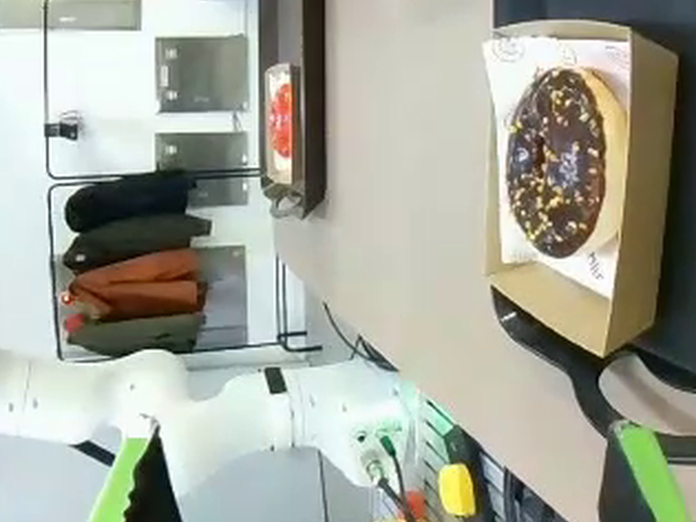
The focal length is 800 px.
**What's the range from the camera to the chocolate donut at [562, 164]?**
Roughly 37.1 centimeters

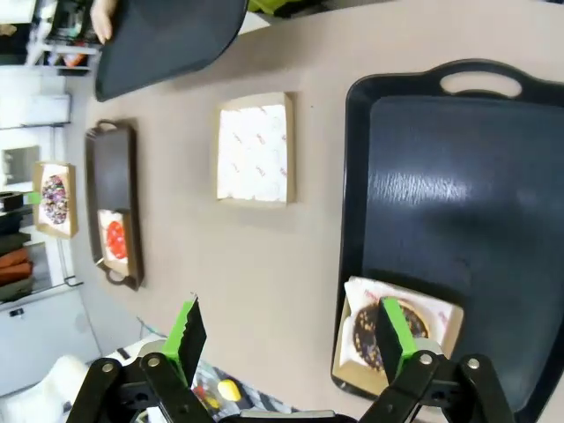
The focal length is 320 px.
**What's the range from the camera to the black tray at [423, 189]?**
Roughly 31.2 centimeters

